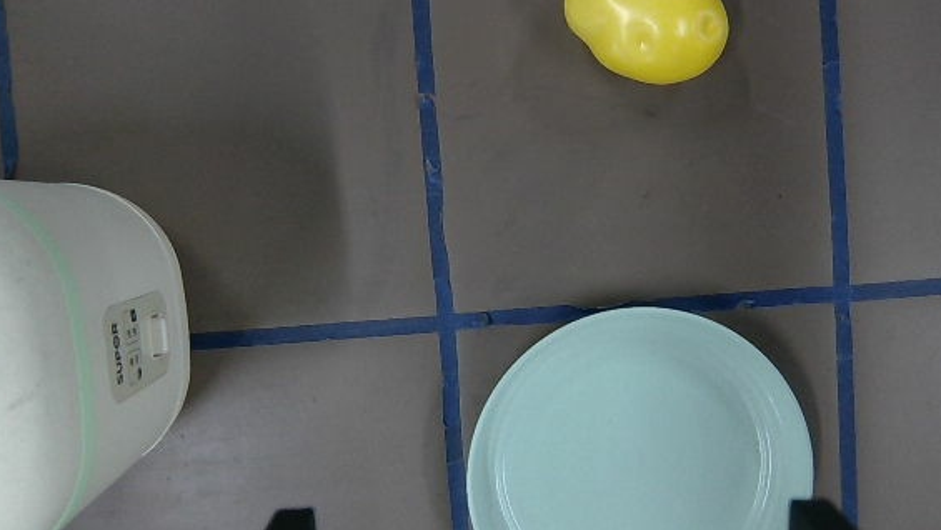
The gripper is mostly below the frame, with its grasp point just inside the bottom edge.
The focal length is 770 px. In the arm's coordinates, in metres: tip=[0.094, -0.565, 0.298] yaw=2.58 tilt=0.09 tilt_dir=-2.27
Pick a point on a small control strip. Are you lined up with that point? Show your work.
Small control strip: at (137, 324)
Where the gripper would land: (506, 335)
Error right in the image ~ -0.175 m
Error up in the image ~ 0.022 m
Image right, in the arm's axes = (cos(yaw), sin(yaw)) = (cos(2.58), sin(2.58)) = (-0.846, 0.533)
Image up, in the arm's axes = (-sin(yaw), cos(yaw)) = (-0.533, -0.846)
Move = error right * image right + error up * image up = -0.175 * (-0.846, 0.533) + 0.022 * (-0.533, -0.846) = (0.136, -0.112) m
Goal = tip + move = (0.094, -0.565) + (0.136, -0.112) = (0.230, -0.677) m
Length of the move = sqrt(0.136**2 + (-0.112)**2) = 0.176 m
Lined up (within 0.02 m)? 0.176 >= 0.02, so no
